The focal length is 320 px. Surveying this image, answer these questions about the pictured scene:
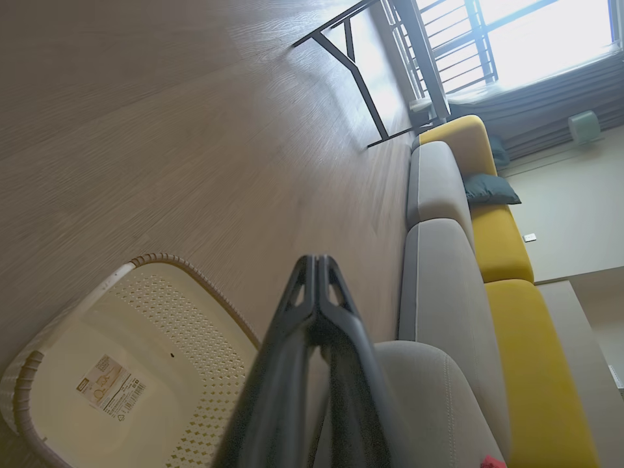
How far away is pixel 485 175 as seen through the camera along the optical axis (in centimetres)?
266.6

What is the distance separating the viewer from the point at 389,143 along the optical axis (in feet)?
7.137

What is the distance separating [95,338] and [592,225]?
3012 millimetres

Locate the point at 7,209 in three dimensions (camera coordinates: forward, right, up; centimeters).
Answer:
(40.2, -38.4, 3.1)

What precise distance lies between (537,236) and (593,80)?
66.76 inches

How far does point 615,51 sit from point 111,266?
159.69 inches

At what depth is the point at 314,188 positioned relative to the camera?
1.112 m

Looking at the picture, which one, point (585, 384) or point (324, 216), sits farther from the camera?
point (585, 384)

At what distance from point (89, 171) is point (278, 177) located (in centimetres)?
50.6

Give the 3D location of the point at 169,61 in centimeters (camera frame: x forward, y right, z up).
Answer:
(69.6, -31.5, 38.3)

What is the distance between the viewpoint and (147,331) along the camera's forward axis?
49.2 centimetres

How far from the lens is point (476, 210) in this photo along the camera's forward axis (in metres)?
2.509

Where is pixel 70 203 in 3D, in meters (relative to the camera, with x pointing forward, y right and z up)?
(0.465, -0.349, 0.044)

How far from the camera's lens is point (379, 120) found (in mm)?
1661

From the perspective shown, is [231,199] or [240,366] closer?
[240,366]

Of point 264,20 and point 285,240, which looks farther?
point 264,20

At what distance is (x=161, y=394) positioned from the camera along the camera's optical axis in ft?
1.608

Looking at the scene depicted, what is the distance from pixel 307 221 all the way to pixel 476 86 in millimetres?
3269

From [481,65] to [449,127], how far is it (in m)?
1.104

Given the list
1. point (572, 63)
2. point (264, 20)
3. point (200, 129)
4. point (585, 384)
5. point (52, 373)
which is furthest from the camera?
point (572, 63)

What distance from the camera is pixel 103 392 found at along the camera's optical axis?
0.428m

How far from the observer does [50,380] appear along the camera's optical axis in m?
0.386

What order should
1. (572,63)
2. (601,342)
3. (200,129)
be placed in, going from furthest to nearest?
(572,63) > (601,342) > (200,129)
